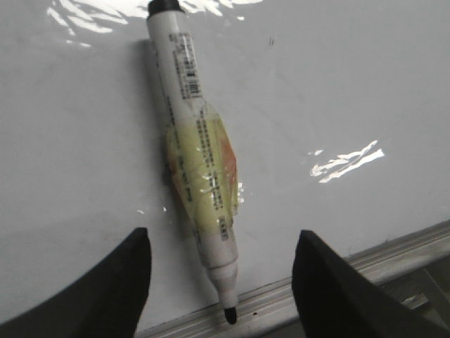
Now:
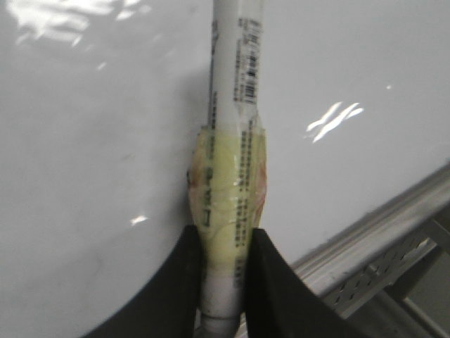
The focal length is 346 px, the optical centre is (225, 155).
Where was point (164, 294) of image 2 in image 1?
on the gripper
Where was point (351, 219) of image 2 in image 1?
[373, 243]
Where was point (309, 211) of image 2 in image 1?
[341, 227]
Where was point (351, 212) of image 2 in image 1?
[375, 237]
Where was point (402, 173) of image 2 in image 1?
[422, 214]
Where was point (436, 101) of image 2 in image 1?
out of view
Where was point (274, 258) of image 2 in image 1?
on the gripper
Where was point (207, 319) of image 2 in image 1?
moved
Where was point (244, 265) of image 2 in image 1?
on the gripper
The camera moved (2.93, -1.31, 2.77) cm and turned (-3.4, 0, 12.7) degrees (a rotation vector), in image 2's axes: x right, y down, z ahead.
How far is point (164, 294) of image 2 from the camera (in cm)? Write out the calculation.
Match in image 1: it moves with the camera, so can't triangulate
Depth by eye ≈ 7.4 cm
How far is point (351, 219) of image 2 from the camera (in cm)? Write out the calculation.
Match in image 1: (373, 243)
Lens distortion: small
Corrected for the turn = (373, 243) rotated by (3.4, 0, -12.7) degrees = (385, 187)
Shift in x = 385 - 351 = 34 px
Pixels from centre = 385 - 225 = 160 px
Depth = (focal length × move right - pixels from centre × move ahead) / shift = (346 × 2.93 - 160 × 2.77) / 34 = (1013.78 - 443.2) / 34 = 570.58 / 34 = 16.8 cm
